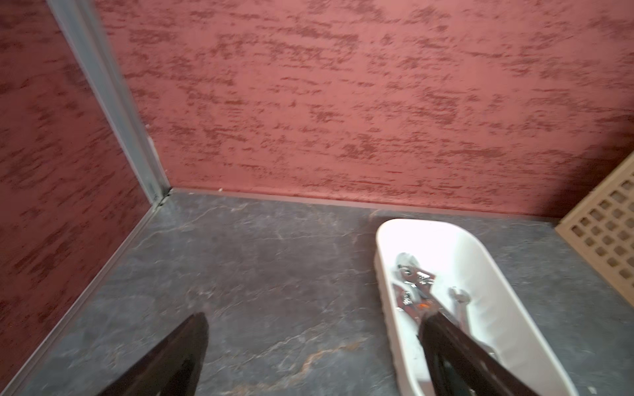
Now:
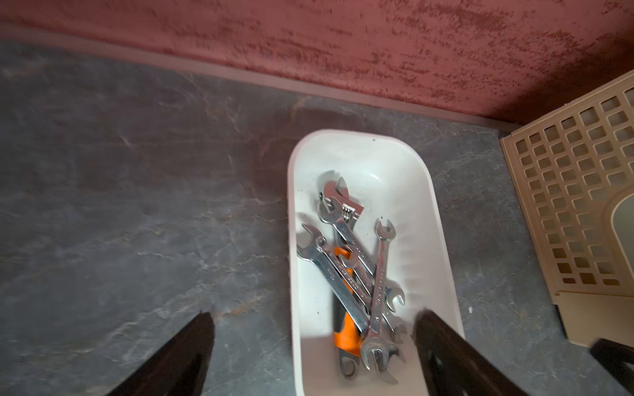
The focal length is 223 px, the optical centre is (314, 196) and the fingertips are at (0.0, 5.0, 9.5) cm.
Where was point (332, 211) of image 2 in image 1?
[409, 275]
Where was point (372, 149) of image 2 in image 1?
[431, 231]
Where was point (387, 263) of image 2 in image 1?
[470, 322]
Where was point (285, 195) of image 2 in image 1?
[373, 267]
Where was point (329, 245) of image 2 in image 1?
[413, 300]
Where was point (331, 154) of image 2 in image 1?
[402, 237]
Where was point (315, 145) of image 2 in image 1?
[389, 230]
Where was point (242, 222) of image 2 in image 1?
[346, 284]
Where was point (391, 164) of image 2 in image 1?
[449, 243]
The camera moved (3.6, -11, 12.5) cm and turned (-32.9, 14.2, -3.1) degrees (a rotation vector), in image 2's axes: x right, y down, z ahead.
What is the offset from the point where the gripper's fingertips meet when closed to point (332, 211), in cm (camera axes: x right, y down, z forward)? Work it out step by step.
Same point in image 1: (409, 275)
Lens distortion: small, but non-square pixels can throw off triangulation
Depth ≈ 27.0 cm
Right of the camera = (x - centre x) · depth / focal length = (332 - 314) · 27.0 / 223 = 2.2 cm
Down from the camera = (y - centre y) · depth / focal length = (211 - 196) · 27.0 / 223 = 1.8 cm
From the fingertips = (right, down, depth) - fingertips = (2.2, 1.8, 27.0) - (0.0, 5.0, 9.5) = (2.2, -3.2, 17.5) cm
Would the fingertips close on that exact spot? no
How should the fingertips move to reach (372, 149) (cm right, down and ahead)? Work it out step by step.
Same point in image 1: (431, 231)
Lens distortion: small, but non-square pixels can throw off triangulation
Depth ≈ 26.0 cm
Right of the camera ≈ 6.8 cm
Down from the camera ≈ -5.1 cm
From the fingertips = (right, down, depth) - fingertips = (6.8, -5.1, 26.0) - (0.0, 5.0, 9.5) = (6.8, -10.1, 16.5) cm
Would the fingertips close on that exact spot? no
